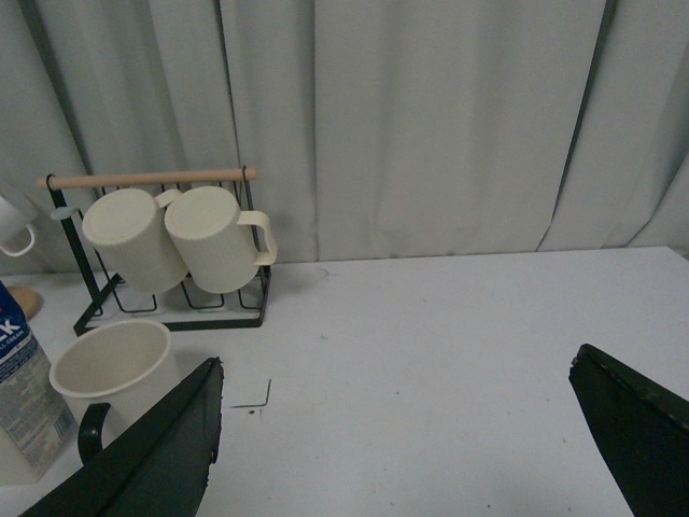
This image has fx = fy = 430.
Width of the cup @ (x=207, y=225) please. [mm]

roughly 93 mm

